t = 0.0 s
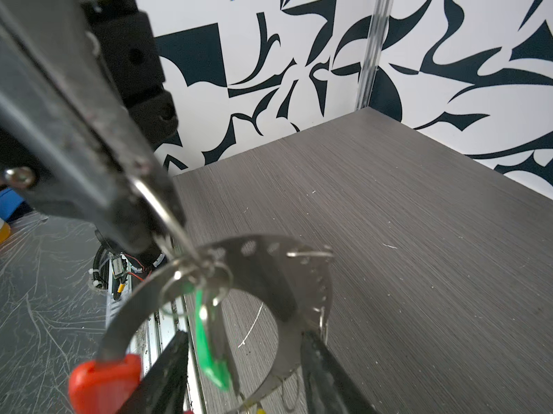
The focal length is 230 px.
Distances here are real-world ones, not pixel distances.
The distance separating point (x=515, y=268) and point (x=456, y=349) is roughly 18.3 centimeters.
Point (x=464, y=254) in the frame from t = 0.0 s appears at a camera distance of 43.9 centimeters.
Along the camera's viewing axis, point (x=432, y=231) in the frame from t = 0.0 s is 47.4 centimeters out.
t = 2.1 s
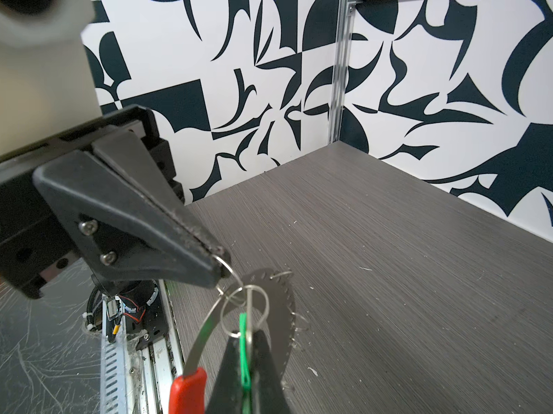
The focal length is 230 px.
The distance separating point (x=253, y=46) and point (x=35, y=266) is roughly 70.1 centimeters.
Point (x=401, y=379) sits 35.4 centimeters from the camera.
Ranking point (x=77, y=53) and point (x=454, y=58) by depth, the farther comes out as point (x=454, y=58).
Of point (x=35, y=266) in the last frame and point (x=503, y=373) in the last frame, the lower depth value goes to point (x=35, y=266) in the last frame.
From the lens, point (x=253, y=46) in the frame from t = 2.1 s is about 64.0 centimeters away.
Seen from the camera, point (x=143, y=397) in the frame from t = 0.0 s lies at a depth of 5.7 centimeters.
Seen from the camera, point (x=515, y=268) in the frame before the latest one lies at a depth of 42.3 centimeters.
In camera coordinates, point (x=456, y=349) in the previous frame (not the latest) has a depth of 34.1 centimeters.
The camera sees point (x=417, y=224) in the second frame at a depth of 58.0 centimeters.
